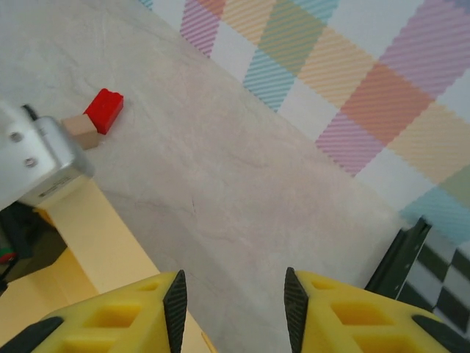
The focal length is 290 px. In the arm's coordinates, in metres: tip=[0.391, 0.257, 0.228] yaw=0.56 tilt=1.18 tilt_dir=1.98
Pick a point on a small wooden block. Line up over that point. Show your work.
Small wooden block: pixel (81, 128)
Spot straight below the gripper: below the image
Error right in the image ~ -0.128 m
Error up in the image ~ 0.227 m
Image right, in the arm's axes = (cos(yaw), sin(yaw)) = (cos(0.56), sin(0.56)) = (0.847, 0.531)
Image up, in the arm's axes = (-sin(yaw), cos(yaw)) = (-0.531, 0.847)
Move = error right * image right + error up * image up = -0.128 * (0.847, 0.531) + 0.227 * (-0.531, 0.847) = (-0.229, 0.124) m
Goal = tip + move = (0.391, 0.257) + (-0.229, 0.124) = (0.162, 0.381) m
Length of the move = sqrt((-0.229)**2 + 0.124**2) = 0.260 m
Lined up before moving (within 0.02 m)? 0.260 >= 0.02, so no
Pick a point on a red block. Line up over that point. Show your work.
Red block: pixel (103, 110)
Spot straight below the gripper: below the image
Error right in the image ~ -0.115 m
Error up in the image ~ 0.274 m
Image right, in the arm's axes = (cos(yaw), sin(yaw)) = (cos(0.56), sin(0.56)) = (0.847, 0.531)
Image up, in the arm's axes = (-sin(yaw), cos(yaw)) = (-0.531, 0.847)
Move = error right * image right + error up * image up = -0.115 * (0.847, 0.531) + 0.274 * (-0.531, 0.847) = (-0.243, 0.171) m
Goal = tip + move = (0.391, 0.257) + (-0.243, 0.171) = (0.148, 0.428) m
Length of the move = sqrt((-0.243)**2 + 0.171**2) = 0.297 m
Lined up before moving (within 0.02 m)? 0.297 >= 0.02, so no
